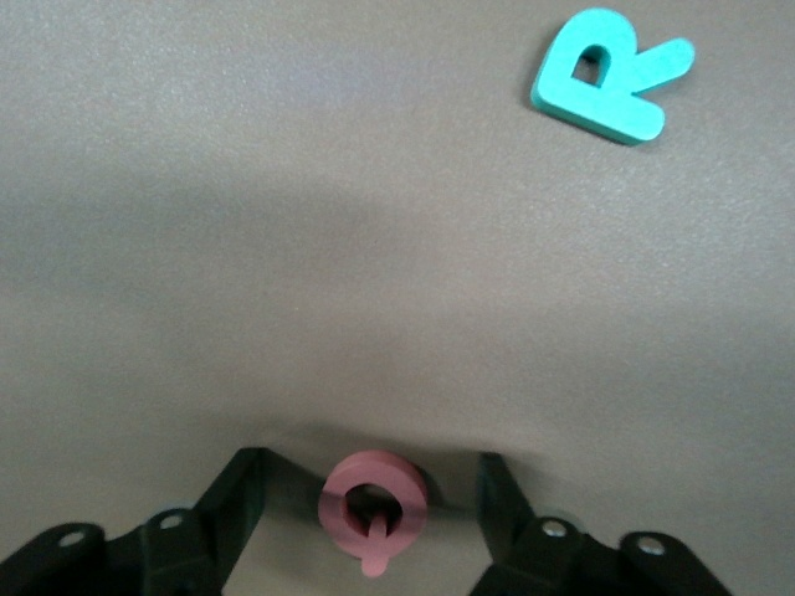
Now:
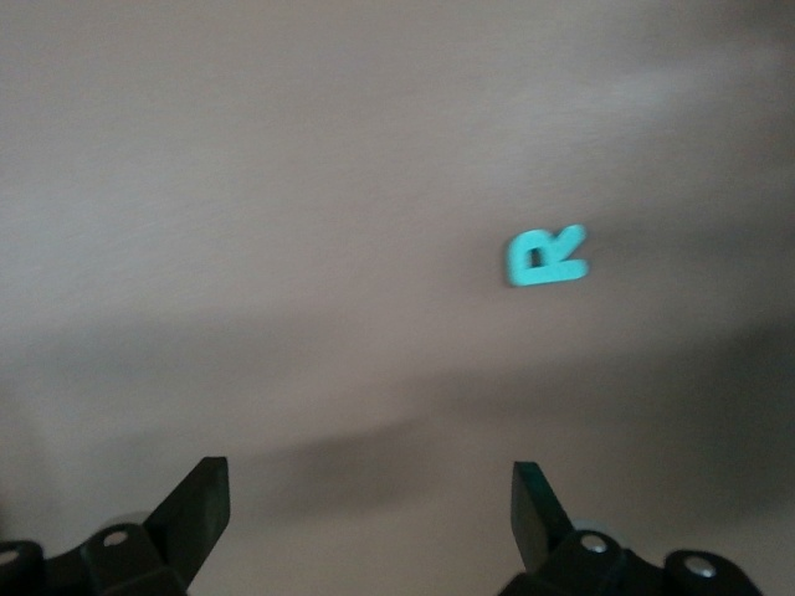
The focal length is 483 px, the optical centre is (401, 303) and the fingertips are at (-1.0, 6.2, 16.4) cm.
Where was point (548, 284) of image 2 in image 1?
[586, 124]
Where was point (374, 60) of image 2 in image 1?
out of view
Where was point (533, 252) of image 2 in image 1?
[595, 57]
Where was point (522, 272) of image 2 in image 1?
[559, 81]
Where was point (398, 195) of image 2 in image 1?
out of view
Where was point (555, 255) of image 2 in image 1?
[627, 78]
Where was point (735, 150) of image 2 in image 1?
out of view
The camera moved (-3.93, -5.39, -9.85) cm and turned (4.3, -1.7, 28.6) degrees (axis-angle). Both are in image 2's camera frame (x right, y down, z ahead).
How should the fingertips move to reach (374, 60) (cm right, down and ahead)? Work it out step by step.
Same point in image 1: out of view, so can't triangulate
Estimated depth: about 21.8 cm
Right of the camera = (x - centre x) * depth / focal length = (374 - 401) * 21.8 / 483 = -1.2 cm
Down from the camera = (y - centre y) * depth / focal length = (60 - 303) * 21.8 / 483 = -11.0 cm
From the fingertips = (right, down, depth) - fingertips = (-1.2, -11.0, 21.8) - (-1.0, 6.2, 16.4) = (-0.2, -17.2, 5.4) cm
Would closing now pinch that exact spot? no
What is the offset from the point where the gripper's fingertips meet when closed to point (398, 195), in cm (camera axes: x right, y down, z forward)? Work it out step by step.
Same point in image 1: out of view, so can't triangulate
Estimated depth: about 22.6 cm
Right of the camera = (x - centre x) * depth / focal length = (398 - 401) * 22.6 / 483 = -0.1 cm
Down from the camera = (y - centre y) * depth / focal length = (195 - 303) * 22.6 / 483 = -5.1 cm
From the fingertips = (right, down, depth) - fingertips = (-0.1, -5.1, 22.6) - (-1.0, 6.2, 16.4) = (0.9, -11.3, 6.2) cm
Would closing now pinch that exact spot? no
